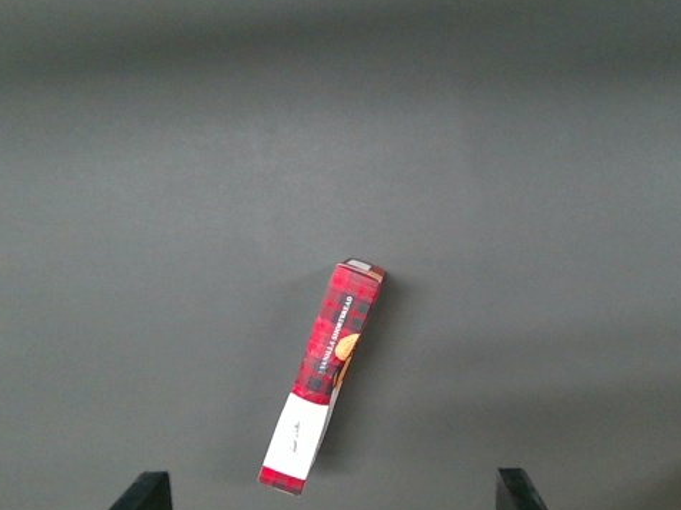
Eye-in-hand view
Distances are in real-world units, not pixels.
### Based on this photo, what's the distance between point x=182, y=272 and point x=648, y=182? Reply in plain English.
Measured point to point, point x=182, y=272 and point x=648, y=182 are 47.2 cm apart.

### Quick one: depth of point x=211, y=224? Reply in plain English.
From the look of it, point x=211, y=224 is 57.3 cm from the camera.

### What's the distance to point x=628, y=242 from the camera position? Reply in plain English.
The image puts point x=628, y=242 at a depth of 53.4 cm.

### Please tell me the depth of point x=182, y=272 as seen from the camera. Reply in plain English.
Point x=182, y=272 is at a depth of 57.7 cm.

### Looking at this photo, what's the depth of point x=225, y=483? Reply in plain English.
Point x=225, y=483 is at a depth of 58.2 cm.

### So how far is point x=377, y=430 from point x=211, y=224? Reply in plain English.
Point x=377, y=430 and point x=211, y=224 sit about 27.2 cm from each other.

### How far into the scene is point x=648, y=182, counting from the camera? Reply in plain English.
From where the picture was taken, point x=648, y=182 is about 53.1 cm away.

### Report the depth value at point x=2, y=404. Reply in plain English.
From the look of it, point x=2, y=404 is 59.8 cm from the camera.

